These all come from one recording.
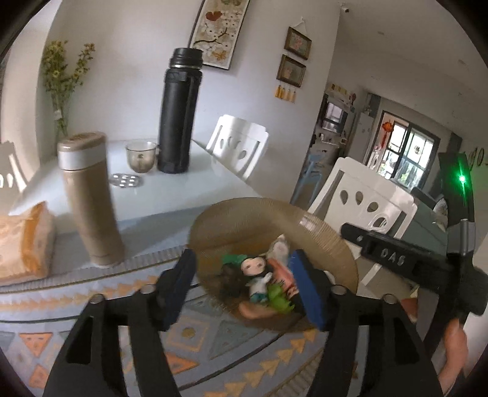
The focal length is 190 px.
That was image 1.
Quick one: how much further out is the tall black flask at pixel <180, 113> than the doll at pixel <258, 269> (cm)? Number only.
20.7
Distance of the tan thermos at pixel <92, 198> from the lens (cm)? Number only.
18.0
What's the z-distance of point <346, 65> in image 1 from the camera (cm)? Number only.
292.4
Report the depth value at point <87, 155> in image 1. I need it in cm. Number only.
15.1
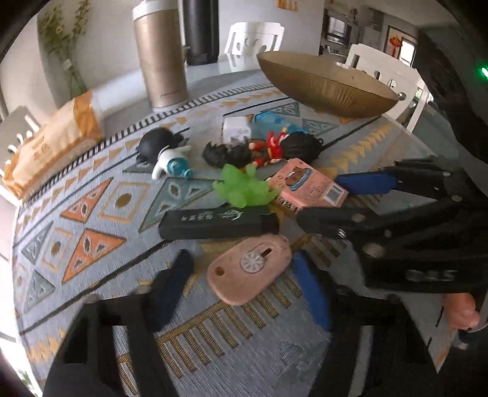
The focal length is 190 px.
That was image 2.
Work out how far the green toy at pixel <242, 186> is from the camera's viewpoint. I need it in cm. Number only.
14.1
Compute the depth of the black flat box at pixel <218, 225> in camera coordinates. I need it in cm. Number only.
12.2
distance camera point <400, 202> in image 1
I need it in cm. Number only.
46.3
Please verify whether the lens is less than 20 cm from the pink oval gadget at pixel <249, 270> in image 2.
Yes
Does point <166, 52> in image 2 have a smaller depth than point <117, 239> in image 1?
Yes
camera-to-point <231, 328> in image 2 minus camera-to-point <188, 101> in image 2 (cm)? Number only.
-17.5
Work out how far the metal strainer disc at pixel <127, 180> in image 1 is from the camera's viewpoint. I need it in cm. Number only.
45.9
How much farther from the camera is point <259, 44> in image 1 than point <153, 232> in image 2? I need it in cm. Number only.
70.1
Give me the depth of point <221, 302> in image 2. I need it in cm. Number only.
10.6
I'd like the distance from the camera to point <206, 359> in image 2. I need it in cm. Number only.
8.3
